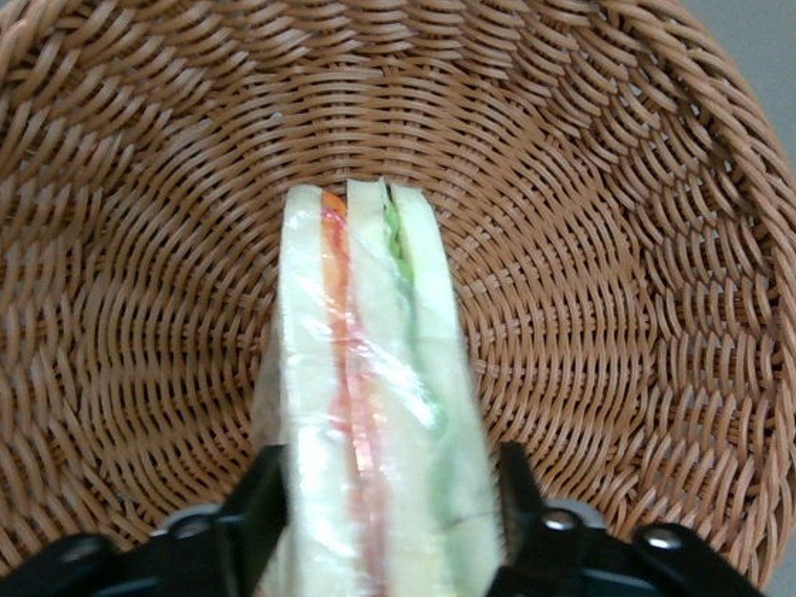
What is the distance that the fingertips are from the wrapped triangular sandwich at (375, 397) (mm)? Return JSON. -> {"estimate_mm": 29}
